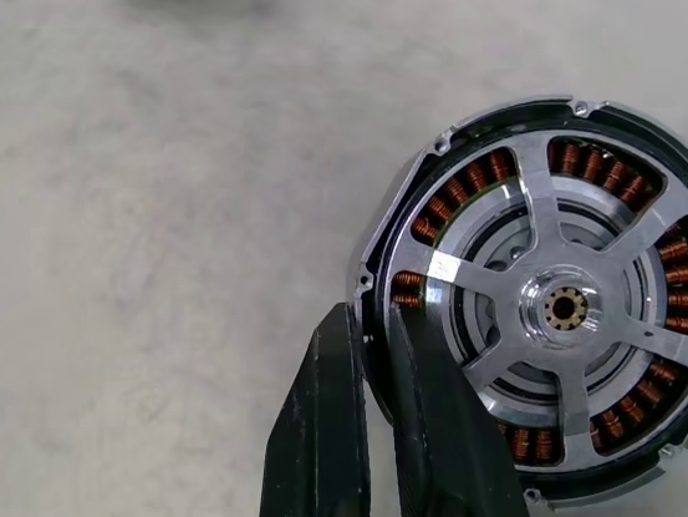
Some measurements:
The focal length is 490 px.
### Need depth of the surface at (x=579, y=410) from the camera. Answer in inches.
3.8 in

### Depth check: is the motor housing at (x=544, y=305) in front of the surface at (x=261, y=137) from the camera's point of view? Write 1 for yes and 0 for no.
1

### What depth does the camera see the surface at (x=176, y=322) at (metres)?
0.150 m

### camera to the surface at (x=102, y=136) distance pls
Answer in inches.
6.5 in

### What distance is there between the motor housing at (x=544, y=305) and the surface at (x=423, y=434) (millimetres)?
43 mm

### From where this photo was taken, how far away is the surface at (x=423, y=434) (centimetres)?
6.7 cm

